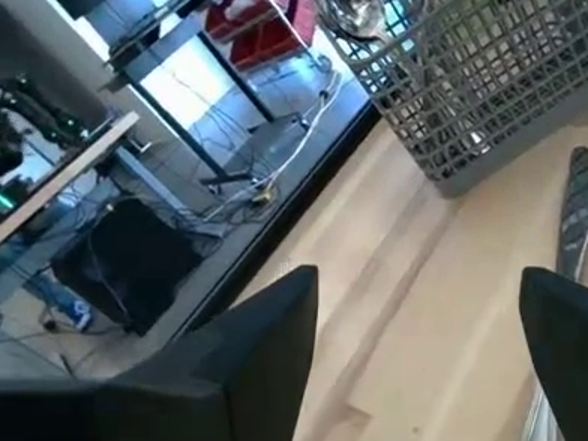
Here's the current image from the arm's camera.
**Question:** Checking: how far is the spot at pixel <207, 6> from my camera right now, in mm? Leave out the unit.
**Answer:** 2774

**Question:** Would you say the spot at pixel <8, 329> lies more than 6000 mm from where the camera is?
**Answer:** no

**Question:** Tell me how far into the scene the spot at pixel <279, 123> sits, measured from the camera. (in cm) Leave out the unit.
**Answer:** 325.7

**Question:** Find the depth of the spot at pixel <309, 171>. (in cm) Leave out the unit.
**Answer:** 57.1

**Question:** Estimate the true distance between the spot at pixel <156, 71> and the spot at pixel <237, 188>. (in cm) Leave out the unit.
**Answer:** 77.7

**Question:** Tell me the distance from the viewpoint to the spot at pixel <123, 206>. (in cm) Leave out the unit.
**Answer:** 238.6

